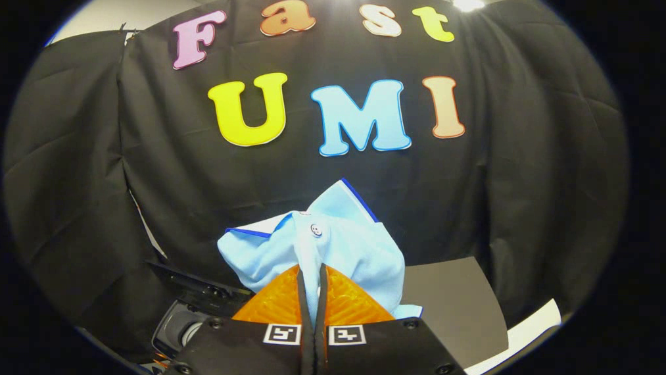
**Now determine: pixel 211,68 or the washing machine near 188,312, which is farther from the camera?**
pixel 211,68

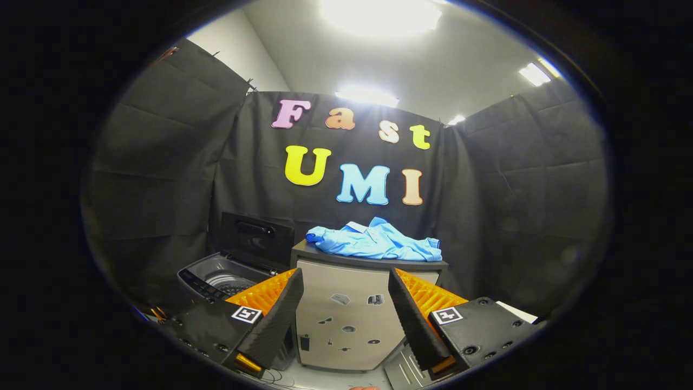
**Now determine: the grey cabinet near 346,314 or pixel 419,82, which is farther from the camera?**
pixel 419,82

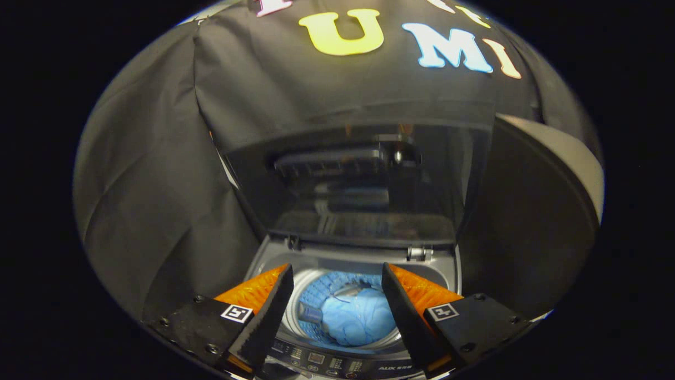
**Now determine: the small grey top-loading washing machine near 363,256 or pixel 385,140, which is farther from the camera?**
small grey top-loading washing machine near 363,256

